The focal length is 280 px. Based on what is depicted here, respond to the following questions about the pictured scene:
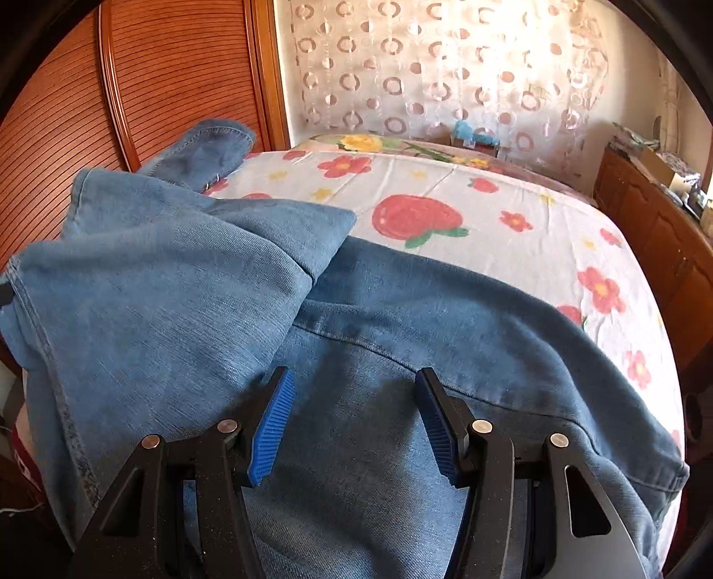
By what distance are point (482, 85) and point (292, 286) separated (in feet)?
6.441

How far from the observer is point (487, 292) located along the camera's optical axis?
0.521 ft

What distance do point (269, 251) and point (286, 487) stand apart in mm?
114

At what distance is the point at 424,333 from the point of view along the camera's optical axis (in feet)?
0.467

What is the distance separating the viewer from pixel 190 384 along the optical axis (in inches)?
4.23

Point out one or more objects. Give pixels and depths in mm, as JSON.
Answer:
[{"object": "flowered bedsheet", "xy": [490, 214], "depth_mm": 236}, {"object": "light-blue jeans", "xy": [379, 356], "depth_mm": 131}]

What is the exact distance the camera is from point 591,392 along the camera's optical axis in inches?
4.47

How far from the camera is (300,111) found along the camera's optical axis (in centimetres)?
180.6

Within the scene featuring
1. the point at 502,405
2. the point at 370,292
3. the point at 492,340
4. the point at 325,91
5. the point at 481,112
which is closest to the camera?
the point at 502,405

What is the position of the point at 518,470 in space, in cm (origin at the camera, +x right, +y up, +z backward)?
(4.9, -4.9, -6.4)

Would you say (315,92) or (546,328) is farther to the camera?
(315,92)

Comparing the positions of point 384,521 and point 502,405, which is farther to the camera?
point 502,405

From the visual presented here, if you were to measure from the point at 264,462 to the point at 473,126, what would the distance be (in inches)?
80.31

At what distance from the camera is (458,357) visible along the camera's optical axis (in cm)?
13.4

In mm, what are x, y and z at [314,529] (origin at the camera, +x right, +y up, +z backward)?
(-14, -82, -81)

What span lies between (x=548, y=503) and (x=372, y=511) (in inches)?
2.46

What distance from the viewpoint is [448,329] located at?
5.70 inches

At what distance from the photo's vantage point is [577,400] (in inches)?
4.12
